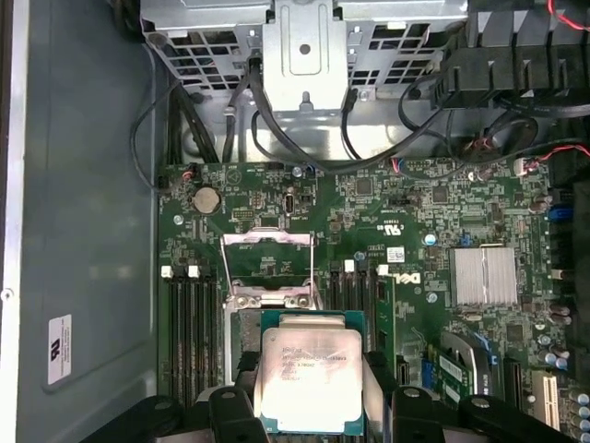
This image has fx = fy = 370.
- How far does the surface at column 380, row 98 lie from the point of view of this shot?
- ~12.0 in
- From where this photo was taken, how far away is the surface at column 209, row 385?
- ~10.8 in
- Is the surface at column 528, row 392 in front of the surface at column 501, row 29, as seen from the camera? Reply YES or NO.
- NO
